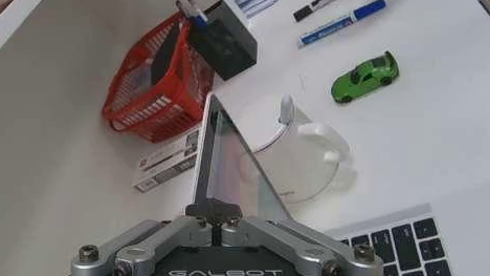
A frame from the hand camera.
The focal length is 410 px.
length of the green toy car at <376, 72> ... 3 inches
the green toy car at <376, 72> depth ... 19 inches
